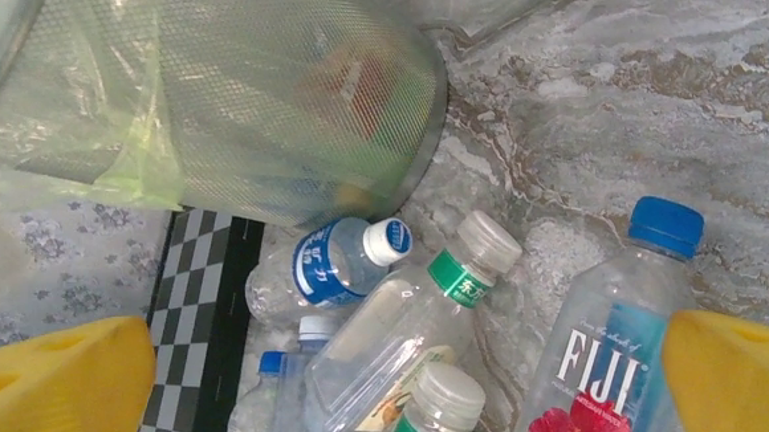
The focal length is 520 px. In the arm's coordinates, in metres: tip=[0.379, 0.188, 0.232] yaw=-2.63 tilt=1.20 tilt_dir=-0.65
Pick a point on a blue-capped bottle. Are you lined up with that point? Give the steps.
Blue-capped bottle: pixel (338, 263)
Going straight down, the gripper lands at: (766, 413)
Error right in the picture ≈ -0.220 m
Error up in the picture ≈ 0.112 m
Picture right, in the arm's axes = (cos(yaw), sin(yaw)) = (cos(-2.63), sin(-2.63)) = (-0.872, -0.490)
Picture up, in the arm's axes = (-sin(yaw), cos(yaw)) = (0.490, -0.872)
Move = error right × picture right + error up × picture up = -0.220 × (-0.872, -0.490) + 0.112 × (0.490, -0.872) = (0.247, 0.010) m
New position = tip + move = (0.379, 0.188) + (0.247, 0.010) = (0.626, 0.198) m
Distance to move = √(0.247² + 0.010²) = 0.247 m
Lined up (within 0.02 m)? 0.247 ≥ 0.02, so no
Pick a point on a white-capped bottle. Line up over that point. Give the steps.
White-capped bottle: pixel (411, 322)
Going straight down, the gripper lands at: (766, 413)
Error right in the picture ≈ -0.158 m
Error up in the picture ≈ 0.060 m
Picture right, in the arm's axes = (cos(yaw), sin(yaw)) = (cos(-2.63), sin(-2.63)) = (-0.872, -0.490)
Picture up, in the arm's axes = (-sin(yaw), cos(yaw)) = (0.490, -0.872)
Move = error right × picture right + error up × picture up = -0.158 × (-0.872, -0.490) + 0.060 × (0.490, -0.872) = (0.167, 0.025) m
New position = tip + move = (0.379, 0.188) + (0.167, 0.025) = (0.546, 0.213) m
Distance to move = √(0.167² + 0.025²) = 0.169 m
Already lined up (within 0.02 m)? 0.169 ≥ 0.02, so no
